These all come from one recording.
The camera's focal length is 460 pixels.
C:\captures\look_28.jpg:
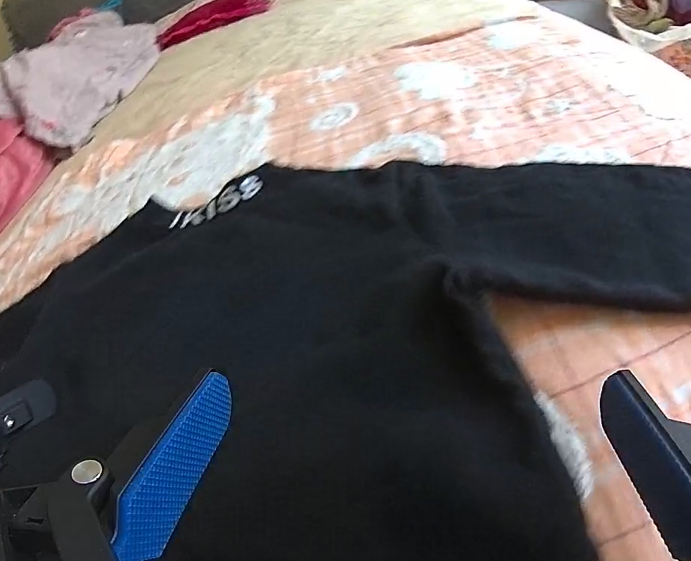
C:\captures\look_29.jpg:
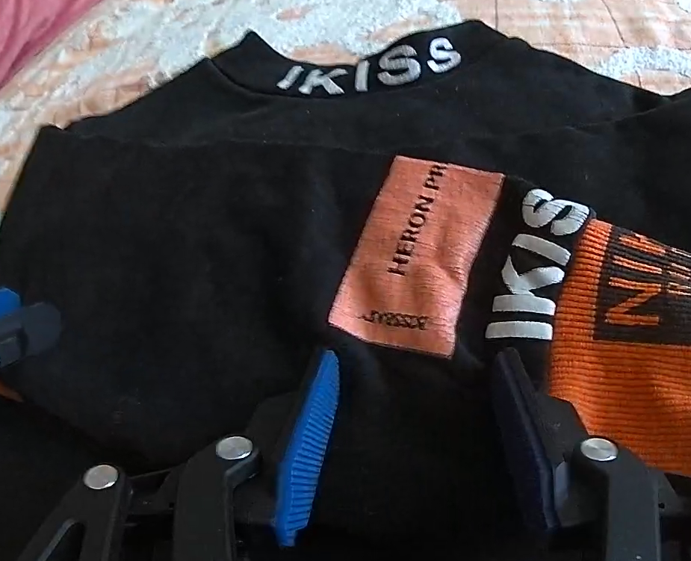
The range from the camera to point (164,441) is 4.8 inches.
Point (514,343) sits 4.7 inches from the camera.
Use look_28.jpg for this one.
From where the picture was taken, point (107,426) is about 10.1 inches away.
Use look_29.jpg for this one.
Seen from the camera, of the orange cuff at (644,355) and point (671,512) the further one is the orange cuff at (644,355).
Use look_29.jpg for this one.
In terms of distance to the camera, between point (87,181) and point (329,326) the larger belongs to point (87,181).
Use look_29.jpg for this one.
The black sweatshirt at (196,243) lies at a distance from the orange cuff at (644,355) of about 6.0 inches.
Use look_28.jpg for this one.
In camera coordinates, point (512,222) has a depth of 10.9 inches.
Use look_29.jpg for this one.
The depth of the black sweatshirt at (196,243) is 6.5 inches.
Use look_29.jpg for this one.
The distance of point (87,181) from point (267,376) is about 5.8 inches.
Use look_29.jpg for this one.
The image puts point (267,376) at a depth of 5.3 inches.
